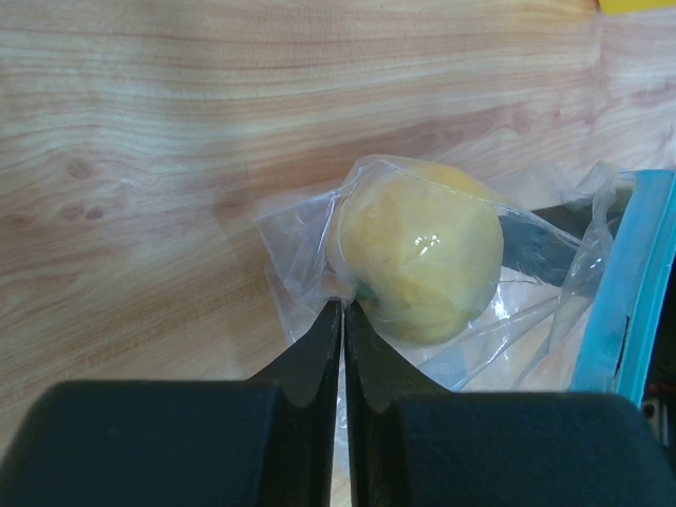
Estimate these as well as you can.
The spot at pixel (53, 343) is how far from the spot at pixel (90, 217)? Give it in centimeters. Round it. Format: JSON
Answer:
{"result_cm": 3}
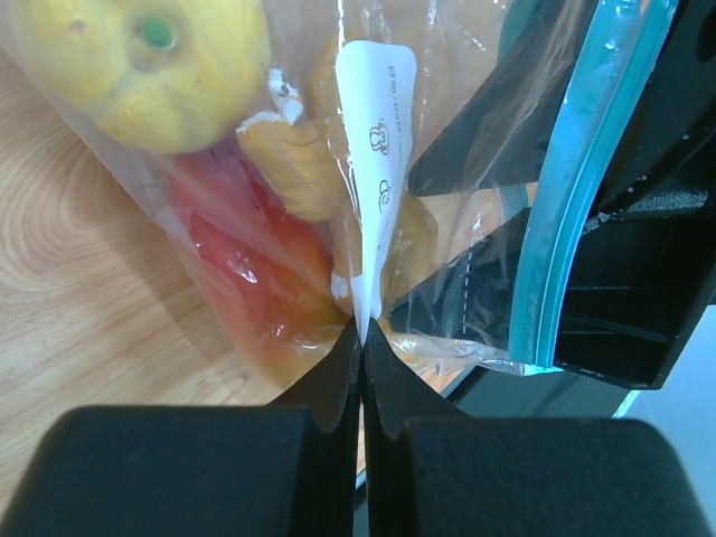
The spot at pixel (138, 318) is how far from the spot at pixel (465, 279)? Give it in centimeters. Round it. Format: JSON
Answer:
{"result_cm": 12}
